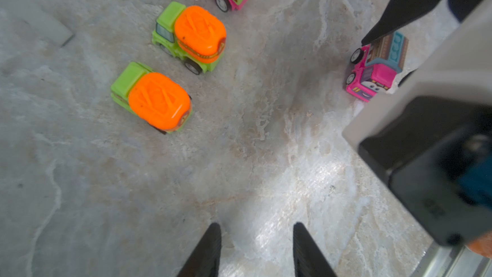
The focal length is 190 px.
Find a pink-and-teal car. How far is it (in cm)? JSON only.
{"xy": [377, 61], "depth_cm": 15.1}
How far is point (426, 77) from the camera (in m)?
0.063
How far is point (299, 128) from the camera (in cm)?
15.9
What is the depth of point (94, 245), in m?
0.116
